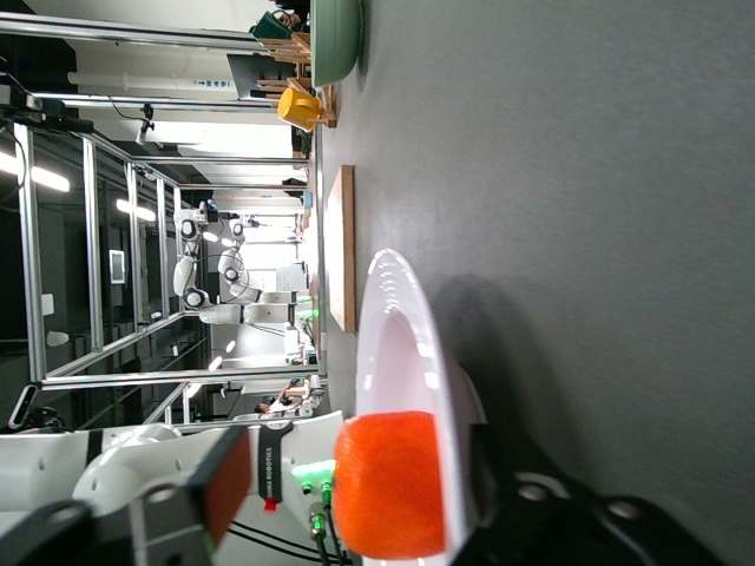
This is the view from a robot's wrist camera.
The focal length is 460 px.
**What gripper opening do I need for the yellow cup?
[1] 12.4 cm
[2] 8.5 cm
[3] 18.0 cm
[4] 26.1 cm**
2

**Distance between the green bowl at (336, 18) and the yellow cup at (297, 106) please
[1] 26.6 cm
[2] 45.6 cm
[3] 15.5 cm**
2

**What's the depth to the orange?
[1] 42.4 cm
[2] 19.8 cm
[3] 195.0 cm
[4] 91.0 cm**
2

